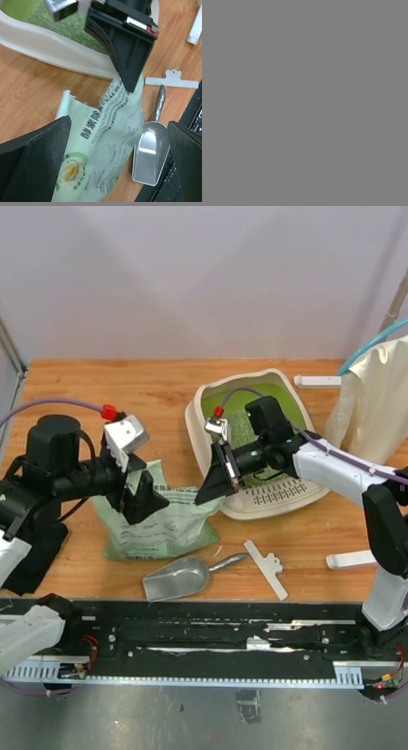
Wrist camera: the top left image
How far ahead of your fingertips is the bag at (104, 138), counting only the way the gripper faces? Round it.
3 cm
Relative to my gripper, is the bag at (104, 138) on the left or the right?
left
